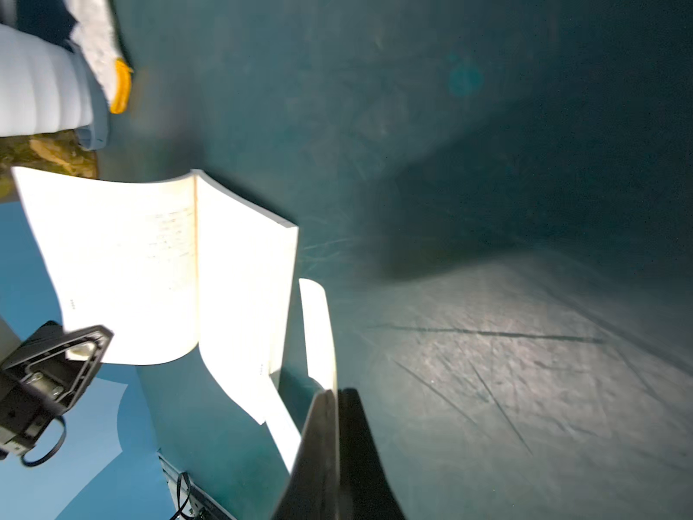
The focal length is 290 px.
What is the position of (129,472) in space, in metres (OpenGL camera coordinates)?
(-0.495, -0.447, -0.636)

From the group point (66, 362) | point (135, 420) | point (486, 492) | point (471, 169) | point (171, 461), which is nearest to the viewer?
point (471, 169)

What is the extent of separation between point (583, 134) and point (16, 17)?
0.609 m

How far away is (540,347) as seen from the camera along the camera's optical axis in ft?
0.402

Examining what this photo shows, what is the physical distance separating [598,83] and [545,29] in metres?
0.024

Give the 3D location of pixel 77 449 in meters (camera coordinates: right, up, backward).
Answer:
(-0.572, -0.373, -0.583)

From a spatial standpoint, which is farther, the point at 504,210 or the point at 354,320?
the point at 354,320

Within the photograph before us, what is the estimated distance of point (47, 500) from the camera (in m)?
0.549

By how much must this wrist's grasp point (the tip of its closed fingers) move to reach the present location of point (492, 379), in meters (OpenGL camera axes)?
(0.067, -0.002, -0.041)

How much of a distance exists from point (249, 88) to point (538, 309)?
20.2 cm

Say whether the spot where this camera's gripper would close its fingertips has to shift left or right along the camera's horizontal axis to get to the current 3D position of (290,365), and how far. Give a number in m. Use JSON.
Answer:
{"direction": "left", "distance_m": 0.043}

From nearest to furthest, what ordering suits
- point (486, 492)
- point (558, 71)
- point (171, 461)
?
point (558, 71) < point (486, 492) < point (171, 461)

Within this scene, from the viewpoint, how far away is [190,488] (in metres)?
0.507

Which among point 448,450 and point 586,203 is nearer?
point 586,203

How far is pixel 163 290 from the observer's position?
0.843ft

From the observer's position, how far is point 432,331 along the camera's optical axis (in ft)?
0.491

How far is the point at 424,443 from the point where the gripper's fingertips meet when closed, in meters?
0.096

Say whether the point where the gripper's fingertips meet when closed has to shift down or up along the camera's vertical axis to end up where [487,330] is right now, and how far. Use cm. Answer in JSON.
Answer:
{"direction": "up", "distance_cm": 1.9}

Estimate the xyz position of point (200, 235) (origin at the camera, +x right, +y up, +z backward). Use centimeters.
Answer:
(-13.4, 2.1, -25.6)

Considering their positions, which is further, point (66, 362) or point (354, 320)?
point (66, 362)

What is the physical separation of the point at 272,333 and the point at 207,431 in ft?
0.897

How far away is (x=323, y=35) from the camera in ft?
0.486

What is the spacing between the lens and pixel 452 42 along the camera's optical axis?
11.6cm

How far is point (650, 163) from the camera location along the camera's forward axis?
9.4 cm

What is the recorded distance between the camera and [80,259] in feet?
0.718

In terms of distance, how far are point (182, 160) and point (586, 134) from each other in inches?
11.69

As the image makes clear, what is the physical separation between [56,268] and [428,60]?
0.980ft
